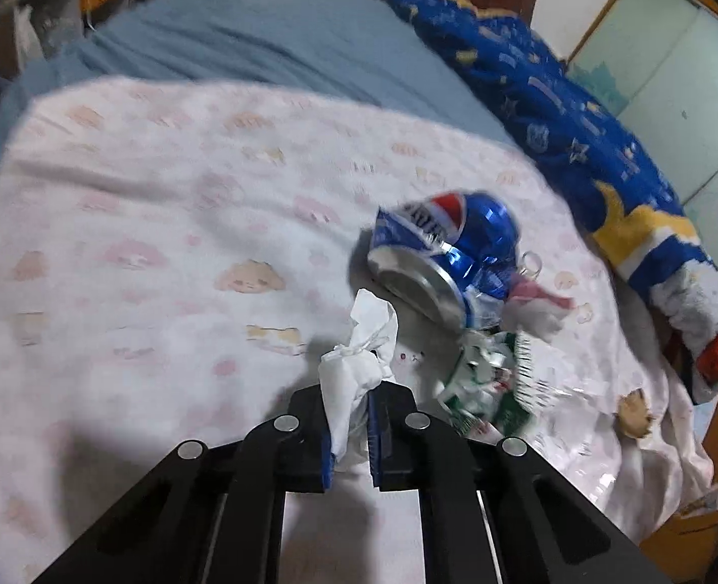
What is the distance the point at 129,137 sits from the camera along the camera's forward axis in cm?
16.7

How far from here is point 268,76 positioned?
0.277m

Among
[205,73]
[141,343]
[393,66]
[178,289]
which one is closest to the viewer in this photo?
[141,343]

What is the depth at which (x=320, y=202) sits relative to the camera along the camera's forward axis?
205 millimetres

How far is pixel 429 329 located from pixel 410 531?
116 millimetres

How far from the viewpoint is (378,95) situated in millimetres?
333

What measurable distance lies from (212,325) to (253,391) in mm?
39

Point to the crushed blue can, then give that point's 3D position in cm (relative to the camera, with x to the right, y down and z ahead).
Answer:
(443, 249), at (5.4, -2.7, 19.1)

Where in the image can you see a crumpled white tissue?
[357,355]

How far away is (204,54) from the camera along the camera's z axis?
0.271m

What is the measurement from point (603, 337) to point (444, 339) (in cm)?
21.9

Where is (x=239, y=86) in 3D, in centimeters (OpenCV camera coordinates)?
(-11.3, -19.8, 23.5)

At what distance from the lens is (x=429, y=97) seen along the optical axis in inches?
15.53

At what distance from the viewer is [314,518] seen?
0.103 meters

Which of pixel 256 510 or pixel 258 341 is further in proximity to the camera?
pixel 258 341

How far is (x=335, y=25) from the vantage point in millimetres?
473

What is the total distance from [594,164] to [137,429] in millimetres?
537

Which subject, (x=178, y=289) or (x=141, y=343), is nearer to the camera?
(x=141, y=343)

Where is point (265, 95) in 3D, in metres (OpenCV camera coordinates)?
(-0.087, -0.184, 0.240)
